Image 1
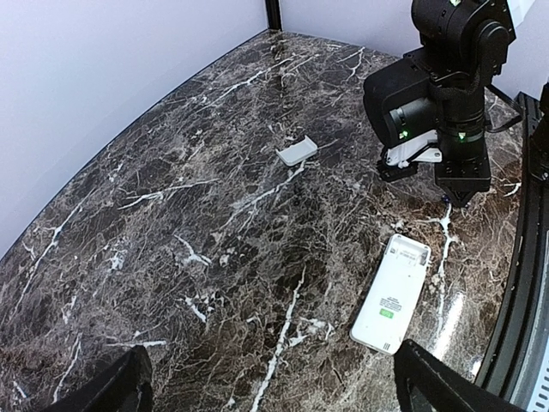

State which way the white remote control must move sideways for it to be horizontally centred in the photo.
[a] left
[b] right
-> [a] left
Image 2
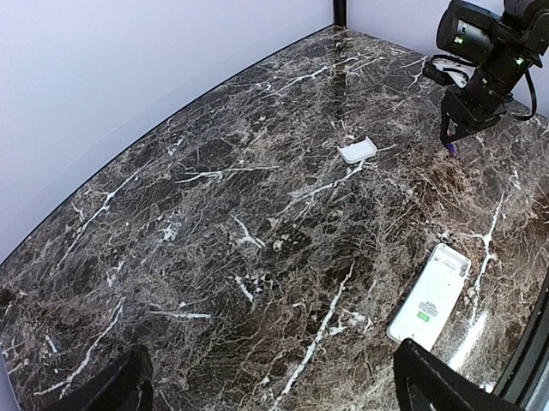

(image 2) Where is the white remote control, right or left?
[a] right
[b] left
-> [a] right
